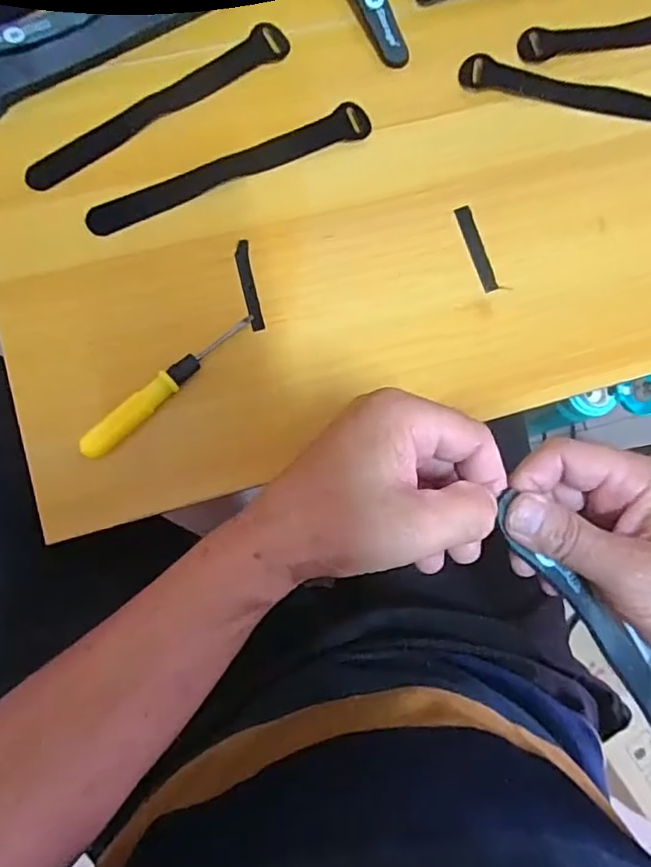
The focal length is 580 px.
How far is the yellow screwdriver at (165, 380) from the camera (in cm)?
35.3
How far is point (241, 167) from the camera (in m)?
0.384
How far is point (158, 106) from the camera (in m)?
0.384
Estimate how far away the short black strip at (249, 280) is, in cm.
37.6
